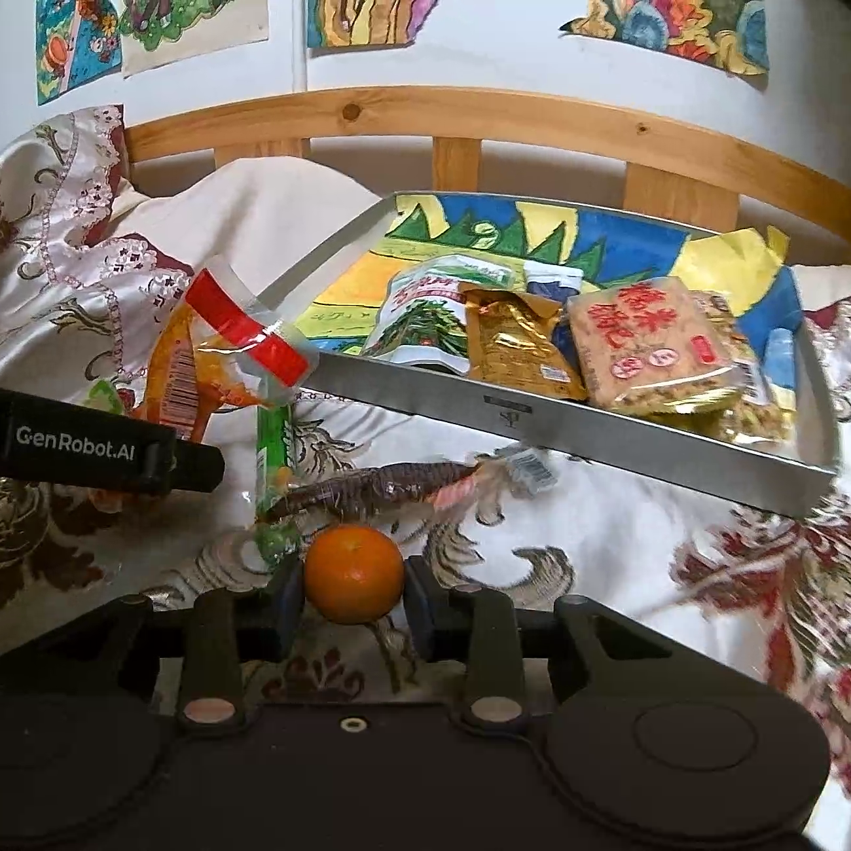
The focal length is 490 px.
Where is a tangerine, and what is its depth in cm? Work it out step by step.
Pixel: (353, 565)
Opposite edges: (354, 525), (354, 624)
Size in pixels = 624 - 525 = 99 px
True size ≈ 2.7 cm
Distance = focal length × true size / size in pixels = 490 × 2.7 / 99 = 13.4 cm
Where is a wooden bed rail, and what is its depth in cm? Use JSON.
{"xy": [688, 173], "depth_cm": 31.4}
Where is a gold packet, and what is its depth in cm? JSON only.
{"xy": [510, 326], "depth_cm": 25.3}
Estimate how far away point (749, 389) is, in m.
0.177
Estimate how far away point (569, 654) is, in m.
0.073
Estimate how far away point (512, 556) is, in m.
0.176
